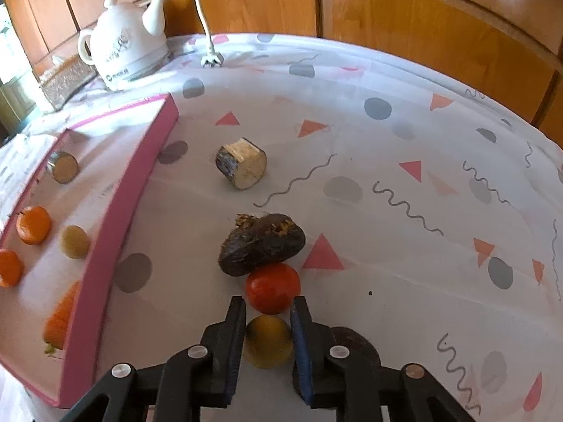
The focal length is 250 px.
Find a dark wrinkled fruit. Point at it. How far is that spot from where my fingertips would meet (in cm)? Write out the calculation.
Where the fingertips would meet: at (269, 305), depth ≈ 12.9 cm
Dark wrinkled fruit: at (267, 239), depth ≈ 13.2 cm
Ahead = object depth - fingertip depth = 13.2 - 12.9 = 0.3 cm
Right of the fingertips ≈ -0.1 cm
Down from the fingertips ≈ -3.4 cm
Distance = √(ahead² + right² + down²) = √(0.3² + (-0.1)² + (-3.4)²) = 3.4 cm
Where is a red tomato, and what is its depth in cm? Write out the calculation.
Position in the image: (271, 287)
Edges: (264, 266), (283, 311)
Span in pixels = √((283 - 264)² + (311 - 266)²) = 49 px
Real span ≈ 2.7 cm
Depth = focal length · real span / span in pixels = 250 · 2.7 / 49 = 13.8 cm
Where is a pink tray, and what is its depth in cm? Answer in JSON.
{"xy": [116, 161], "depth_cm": 22.8}
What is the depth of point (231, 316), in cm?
10.0
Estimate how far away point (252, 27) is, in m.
0.34
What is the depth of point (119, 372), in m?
0.06
